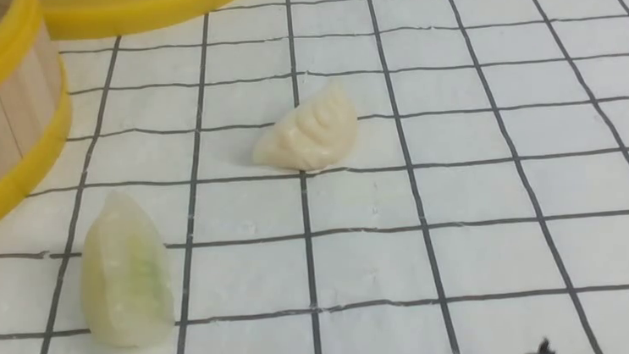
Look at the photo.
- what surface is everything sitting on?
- white surface with a dark grid
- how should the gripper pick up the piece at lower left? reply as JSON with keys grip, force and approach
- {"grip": "pinch across the narrow sides", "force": "light, it may be soft", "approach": "from above, slowly"}
- What depth does the camera see the surface at (5,135) at?
- Somewhere near 0.326 m.
- Now find how far the surface at (76,308) is from the dumplings at (126,273).
- About 0.032 m.
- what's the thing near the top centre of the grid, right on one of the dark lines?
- It's a cream-coloured dumpling with a pleated edge.
- In this picture, how far from the camera is the dumplings at (126,273)?
- Close to 0.276 m.
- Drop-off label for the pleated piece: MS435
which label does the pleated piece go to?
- MS435
